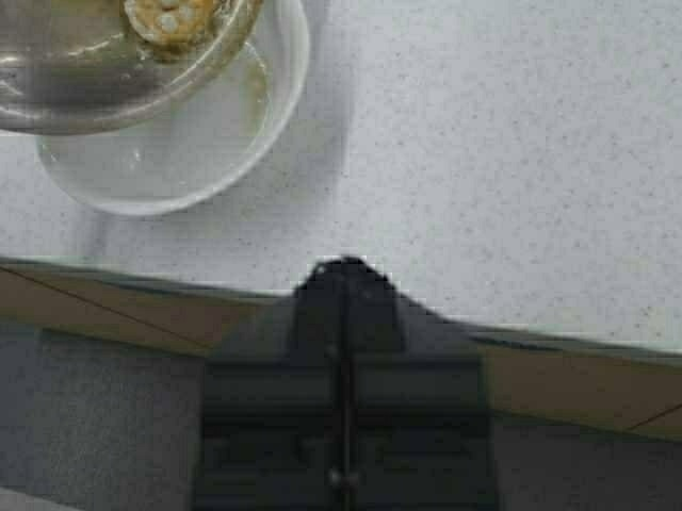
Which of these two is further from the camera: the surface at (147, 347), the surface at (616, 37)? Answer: the surface at (147, 347)
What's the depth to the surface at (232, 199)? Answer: 0.353 metres
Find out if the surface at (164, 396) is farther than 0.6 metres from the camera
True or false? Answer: true
